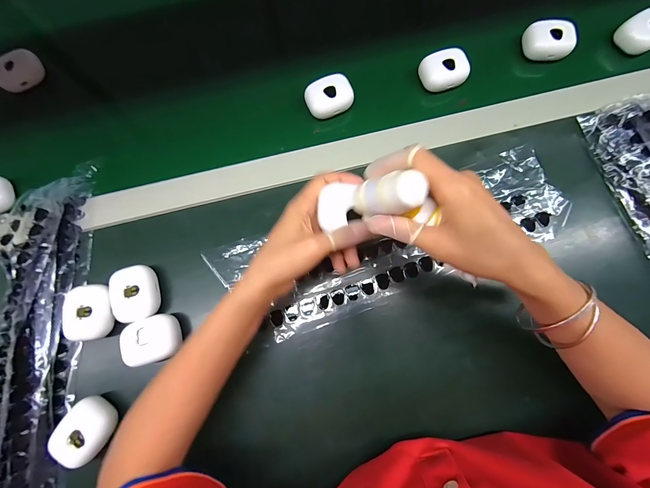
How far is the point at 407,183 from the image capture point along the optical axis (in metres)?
0.179

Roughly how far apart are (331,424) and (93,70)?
2.798 feet

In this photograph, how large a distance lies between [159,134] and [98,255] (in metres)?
0.582

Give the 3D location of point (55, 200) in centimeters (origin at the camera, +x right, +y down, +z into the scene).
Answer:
(-32.7, -5.2, 34.8)

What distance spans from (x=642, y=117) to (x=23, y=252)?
0.700 metres

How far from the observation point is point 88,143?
663 mm

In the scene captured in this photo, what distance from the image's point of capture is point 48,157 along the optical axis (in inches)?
23.66

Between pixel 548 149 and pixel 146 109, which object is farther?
pixel 146 109

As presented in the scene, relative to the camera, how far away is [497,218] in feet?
0.606

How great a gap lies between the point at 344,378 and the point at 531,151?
343mm

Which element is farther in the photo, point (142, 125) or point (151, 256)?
point (142, 125)

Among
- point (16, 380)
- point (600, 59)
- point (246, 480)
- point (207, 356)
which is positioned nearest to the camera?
point (207, 356)

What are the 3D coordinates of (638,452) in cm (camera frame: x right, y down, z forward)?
(22.1, 14.7, 20.0)

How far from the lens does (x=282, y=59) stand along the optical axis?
0.889 meters

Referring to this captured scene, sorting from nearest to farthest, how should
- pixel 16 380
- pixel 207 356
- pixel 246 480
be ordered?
1. pixel 207 356
2. pixel 246 480
3. pixel 16 380

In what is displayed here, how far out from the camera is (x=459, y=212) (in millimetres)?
185

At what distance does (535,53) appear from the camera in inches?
14.53

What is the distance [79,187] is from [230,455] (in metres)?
0.361

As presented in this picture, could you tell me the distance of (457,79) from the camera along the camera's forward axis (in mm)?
362

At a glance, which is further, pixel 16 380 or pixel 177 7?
pixel 177 7

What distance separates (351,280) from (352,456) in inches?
6.84

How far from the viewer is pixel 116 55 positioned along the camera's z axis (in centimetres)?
66.9

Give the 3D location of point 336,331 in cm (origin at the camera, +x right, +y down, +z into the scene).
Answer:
(1.3, 9.8, 31.7)
